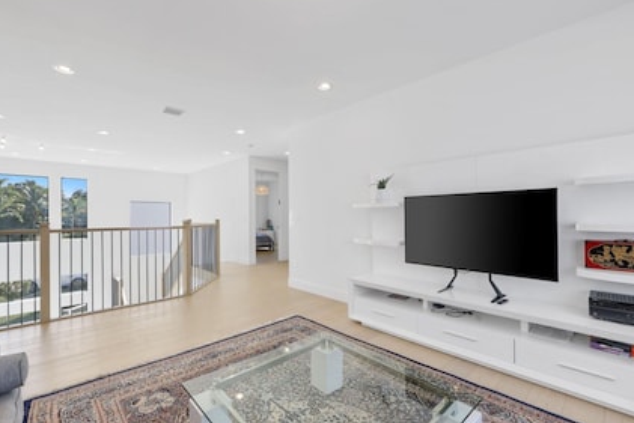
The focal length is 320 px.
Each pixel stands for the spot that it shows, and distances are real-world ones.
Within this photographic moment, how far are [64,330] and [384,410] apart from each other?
10.6ft

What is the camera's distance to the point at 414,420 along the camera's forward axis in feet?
4.91

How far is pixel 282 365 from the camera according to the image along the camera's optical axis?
1.96m

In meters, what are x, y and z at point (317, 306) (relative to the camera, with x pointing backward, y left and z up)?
(-3.97, 0.03, -1.20)

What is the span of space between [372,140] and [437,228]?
55.0 inches

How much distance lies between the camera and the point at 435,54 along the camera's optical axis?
2.88 m

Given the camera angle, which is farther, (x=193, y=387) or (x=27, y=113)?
(x=27, y=113)

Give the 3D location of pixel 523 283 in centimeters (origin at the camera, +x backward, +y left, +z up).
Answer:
(-270, -167, -60)

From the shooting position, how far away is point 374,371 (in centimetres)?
194

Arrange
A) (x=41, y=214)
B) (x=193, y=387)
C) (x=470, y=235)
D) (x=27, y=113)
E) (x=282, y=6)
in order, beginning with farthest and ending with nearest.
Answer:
(x=41, y=214)
(x=27, y=113)
(x=470, y=235)
(x=282, y=6)
(x=193, y=387)

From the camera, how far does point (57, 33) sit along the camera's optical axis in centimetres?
230

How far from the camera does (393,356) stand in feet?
8.50

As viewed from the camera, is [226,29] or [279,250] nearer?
[226,29]

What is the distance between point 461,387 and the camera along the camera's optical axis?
2137mm

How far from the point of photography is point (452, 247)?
2854 millimetres

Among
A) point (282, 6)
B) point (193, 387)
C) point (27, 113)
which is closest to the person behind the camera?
point (193, 387)

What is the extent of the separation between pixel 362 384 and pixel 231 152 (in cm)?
588

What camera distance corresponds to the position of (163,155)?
700 centimetres

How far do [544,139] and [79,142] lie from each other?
269 inches

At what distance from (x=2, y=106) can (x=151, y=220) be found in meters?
5.90

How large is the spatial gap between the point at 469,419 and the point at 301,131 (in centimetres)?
413

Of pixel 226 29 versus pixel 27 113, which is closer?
pixel 226 29

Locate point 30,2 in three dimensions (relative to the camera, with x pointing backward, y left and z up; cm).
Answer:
(-195, 185, 135)
